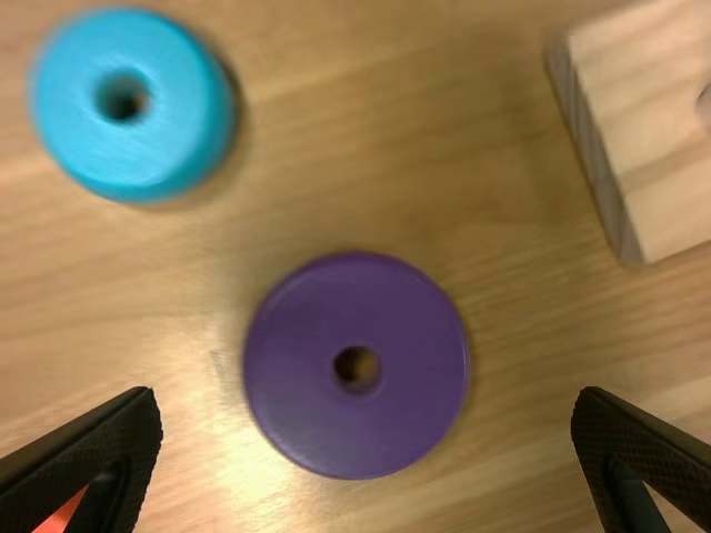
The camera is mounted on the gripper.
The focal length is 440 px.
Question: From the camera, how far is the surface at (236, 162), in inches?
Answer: about 6.2 inches

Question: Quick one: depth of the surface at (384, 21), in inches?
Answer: about 6.2 inches

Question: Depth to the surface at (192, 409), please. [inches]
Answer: about 6.2 inches

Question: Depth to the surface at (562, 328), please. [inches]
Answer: about 6.5 inches

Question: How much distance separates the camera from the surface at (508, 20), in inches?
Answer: about 6.3 inches

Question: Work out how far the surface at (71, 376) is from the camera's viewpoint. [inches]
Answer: about 6.1 inches

